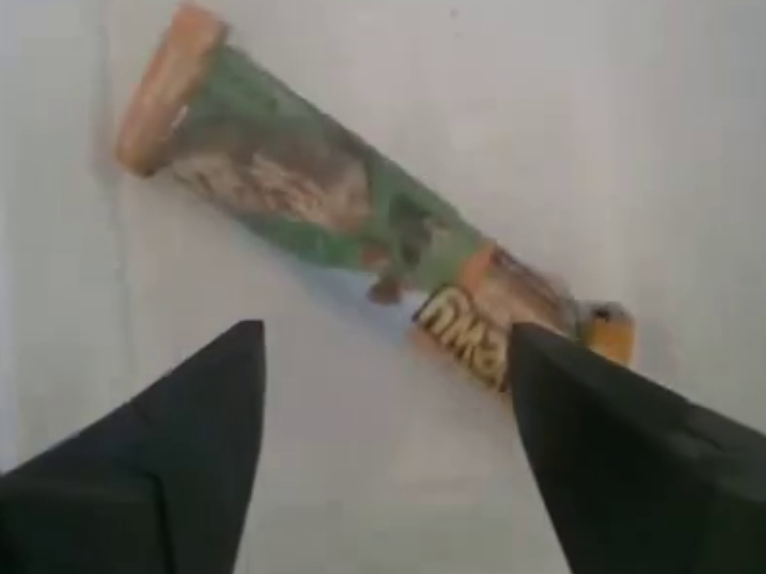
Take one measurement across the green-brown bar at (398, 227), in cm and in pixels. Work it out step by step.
Real span: about 12.9 cm
Endpoints: (143, 74), (625, 364)
Span in pixels = sqrt((625 - 143)^2 + (364 - 74)^2) = 563 px
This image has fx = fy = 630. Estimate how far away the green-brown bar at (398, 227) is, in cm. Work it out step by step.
Depth = focal length * real span / span in pixels = 630 * 12.9 / 563 = 14.4 cm
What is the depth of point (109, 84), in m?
0.163
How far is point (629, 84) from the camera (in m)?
0.159
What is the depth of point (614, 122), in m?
0.158
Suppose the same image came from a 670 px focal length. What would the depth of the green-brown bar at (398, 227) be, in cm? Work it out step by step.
Depth = focal length * real span / span in pixels = 670 * 12.9 / 563 = 15.4 cm
